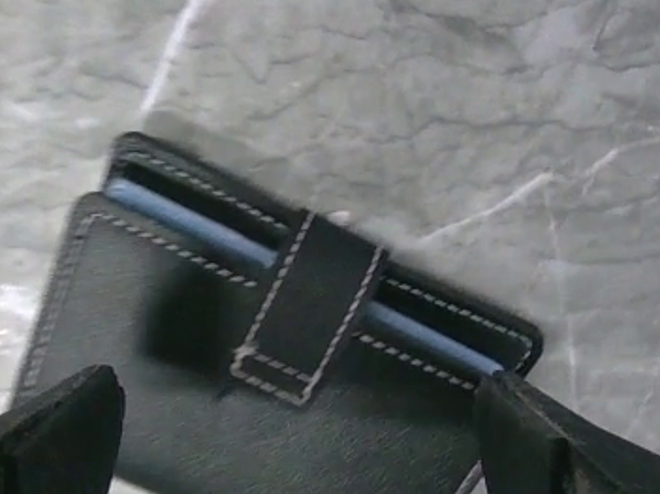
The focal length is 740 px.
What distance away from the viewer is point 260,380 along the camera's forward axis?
0.179 m

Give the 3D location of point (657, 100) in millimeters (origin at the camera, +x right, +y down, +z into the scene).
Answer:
(68, -30, 156)

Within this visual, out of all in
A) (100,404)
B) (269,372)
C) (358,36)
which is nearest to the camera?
(100,404)

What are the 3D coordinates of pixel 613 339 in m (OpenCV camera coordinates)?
(0.067, 0.022, 0.172)

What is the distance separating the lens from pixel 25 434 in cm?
10.6

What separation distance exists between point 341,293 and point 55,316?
71 mm

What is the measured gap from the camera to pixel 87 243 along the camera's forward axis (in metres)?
0.174

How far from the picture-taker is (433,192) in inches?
6.49

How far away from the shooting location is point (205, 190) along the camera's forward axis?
0.547 feet

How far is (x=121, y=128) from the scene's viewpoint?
0.165 meters

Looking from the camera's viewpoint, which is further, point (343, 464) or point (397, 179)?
point (343, 464)

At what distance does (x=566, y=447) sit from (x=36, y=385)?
0.460 ft

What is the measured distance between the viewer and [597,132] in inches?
6.24

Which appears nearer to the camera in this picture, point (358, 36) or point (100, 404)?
point (100, 404)

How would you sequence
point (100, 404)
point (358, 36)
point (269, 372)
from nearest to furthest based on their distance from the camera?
1. point (100, 404)
2. point (358, 36)
3. point (269, 372)

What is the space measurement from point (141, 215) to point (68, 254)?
0.071 ft

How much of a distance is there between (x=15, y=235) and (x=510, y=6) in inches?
4.81

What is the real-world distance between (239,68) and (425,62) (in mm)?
39

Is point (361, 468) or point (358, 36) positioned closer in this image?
point (358, 36)

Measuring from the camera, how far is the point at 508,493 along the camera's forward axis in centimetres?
12.0

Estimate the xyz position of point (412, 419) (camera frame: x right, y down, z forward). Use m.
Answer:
(0.020, 0.043, 0.180)

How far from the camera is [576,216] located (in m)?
0.164
